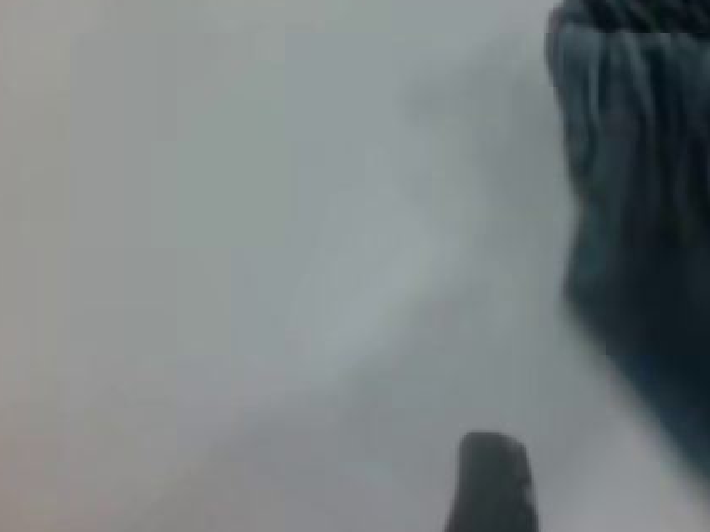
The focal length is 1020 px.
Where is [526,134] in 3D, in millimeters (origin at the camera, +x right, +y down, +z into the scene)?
(51, -39, 298)

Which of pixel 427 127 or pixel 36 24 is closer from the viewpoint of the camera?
pixel 427 127

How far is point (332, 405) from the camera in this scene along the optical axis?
30.4cm

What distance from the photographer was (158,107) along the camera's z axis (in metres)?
0.38

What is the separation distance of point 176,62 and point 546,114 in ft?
0.50

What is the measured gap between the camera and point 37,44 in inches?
16.76

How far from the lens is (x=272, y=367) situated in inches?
12.56

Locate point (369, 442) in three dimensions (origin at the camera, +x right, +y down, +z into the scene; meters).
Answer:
(0.004, 0.051, 0.294)

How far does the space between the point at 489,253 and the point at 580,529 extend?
8.0 centimetres

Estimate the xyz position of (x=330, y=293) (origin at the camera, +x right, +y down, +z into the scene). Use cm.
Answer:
(-0.8, 0.9, 31.6)

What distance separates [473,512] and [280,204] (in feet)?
0.79

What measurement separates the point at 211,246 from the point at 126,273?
37mm

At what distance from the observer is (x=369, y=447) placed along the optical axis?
29.4cm

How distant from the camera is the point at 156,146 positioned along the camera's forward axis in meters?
0.37

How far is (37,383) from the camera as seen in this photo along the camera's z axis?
1.208 feet

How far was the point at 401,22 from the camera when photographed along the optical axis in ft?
1.11

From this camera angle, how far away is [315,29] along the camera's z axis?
35.6cm

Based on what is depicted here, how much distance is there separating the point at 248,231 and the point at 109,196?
0.07 m

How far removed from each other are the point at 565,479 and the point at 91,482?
0.16 meters

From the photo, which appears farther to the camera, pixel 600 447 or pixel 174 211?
pixel 174 211

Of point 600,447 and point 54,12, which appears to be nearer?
point 600,447
